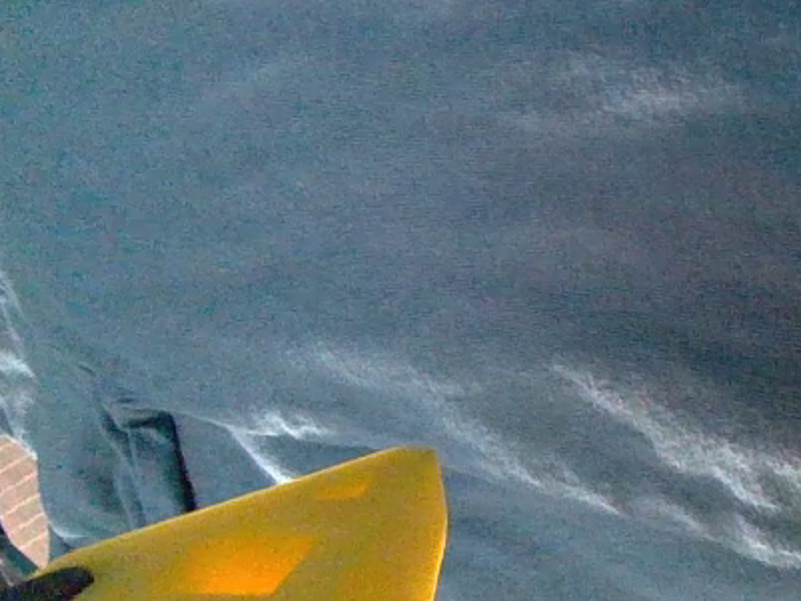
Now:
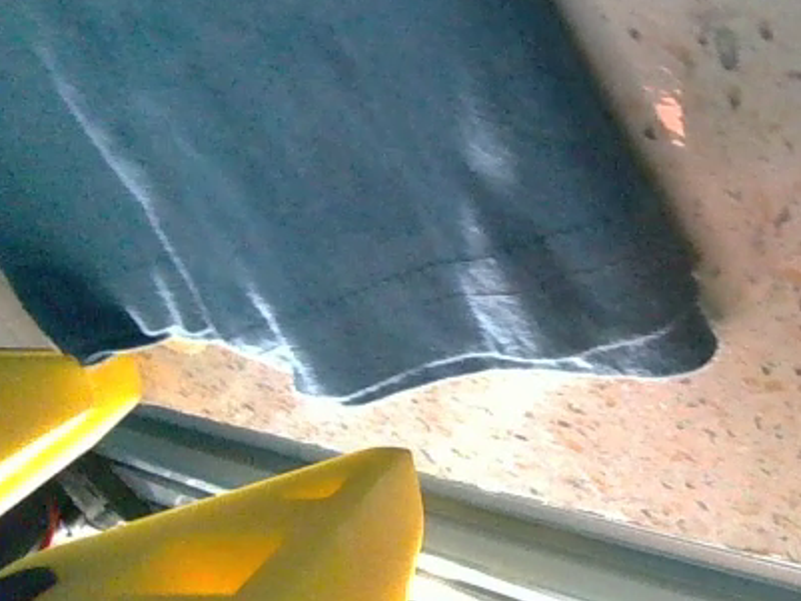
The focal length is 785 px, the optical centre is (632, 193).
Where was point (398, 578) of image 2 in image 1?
on the gripper
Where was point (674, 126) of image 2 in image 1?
out of view
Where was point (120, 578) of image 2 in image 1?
on the gripper
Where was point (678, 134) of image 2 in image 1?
out of view
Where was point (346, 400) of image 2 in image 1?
out of view
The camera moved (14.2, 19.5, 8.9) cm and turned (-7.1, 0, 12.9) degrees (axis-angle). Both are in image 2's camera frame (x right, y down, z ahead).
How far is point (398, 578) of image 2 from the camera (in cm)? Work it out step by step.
Match in image 1: it moves with the camera, so can't triangulate
Depth: about 8.7 cm
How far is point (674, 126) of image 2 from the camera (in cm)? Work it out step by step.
Match in image 1: out of view, so can't triangulate
Depth: about 9.8 cm
